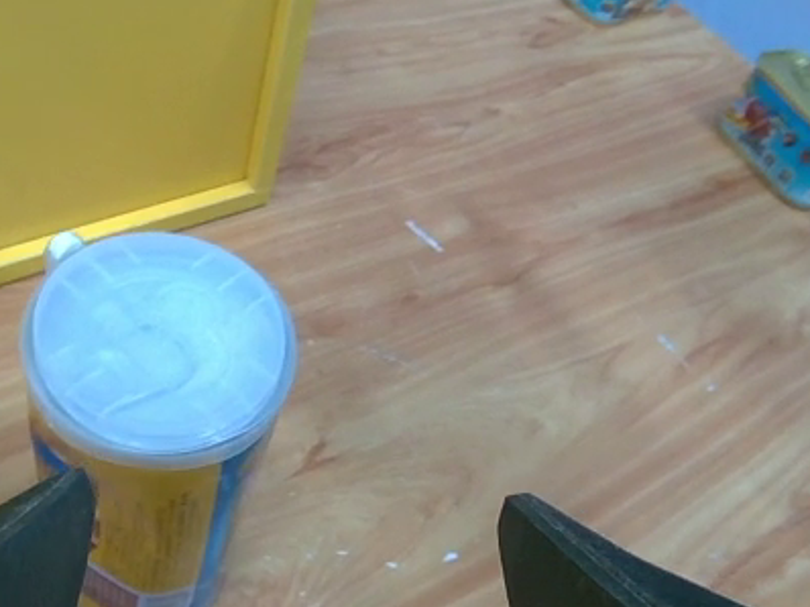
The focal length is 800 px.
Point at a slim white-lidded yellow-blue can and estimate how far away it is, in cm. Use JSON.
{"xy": [157, 339], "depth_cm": 18.9}
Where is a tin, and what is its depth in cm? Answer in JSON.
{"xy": [804, 133], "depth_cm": 49.6}
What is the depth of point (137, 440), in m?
0.18
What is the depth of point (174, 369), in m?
0.18
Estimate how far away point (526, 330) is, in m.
0.41
